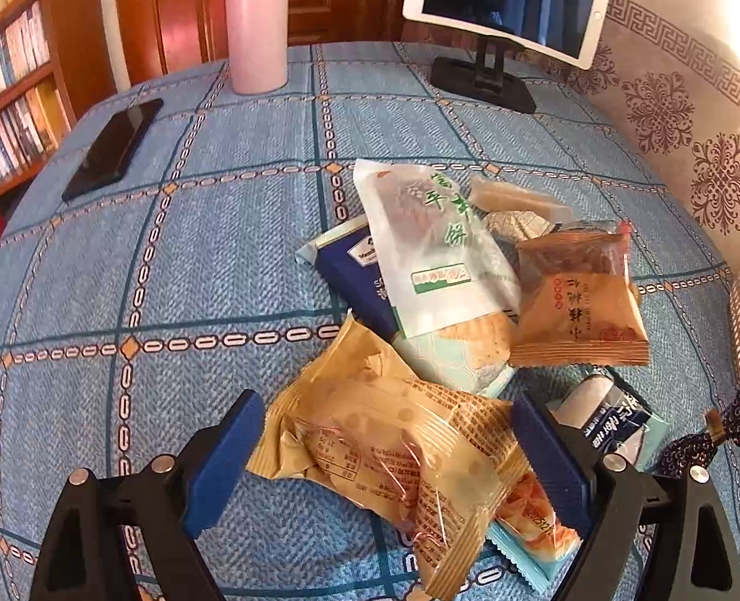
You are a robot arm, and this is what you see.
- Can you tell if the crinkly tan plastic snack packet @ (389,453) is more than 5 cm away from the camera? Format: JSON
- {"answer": true}
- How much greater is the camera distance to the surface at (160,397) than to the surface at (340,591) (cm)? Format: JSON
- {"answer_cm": 3.8}
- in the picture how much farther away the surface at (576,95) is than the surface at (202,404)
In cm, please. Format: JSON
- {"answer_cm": 25.0}
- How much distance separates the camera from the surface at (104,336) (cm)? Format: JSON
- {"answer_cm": 14.6}
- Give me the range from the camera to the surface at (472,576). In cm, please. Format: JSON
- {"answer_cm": 10.1}
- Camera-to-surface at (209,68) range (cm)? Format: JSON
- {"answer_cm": 35.5}
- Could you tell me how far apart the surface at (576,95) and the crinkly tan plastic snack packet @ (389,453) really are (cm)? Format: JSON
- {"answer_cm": 56.8}
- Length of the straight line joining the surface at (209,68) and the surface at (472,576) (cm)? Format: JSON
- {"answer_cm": 58.2}
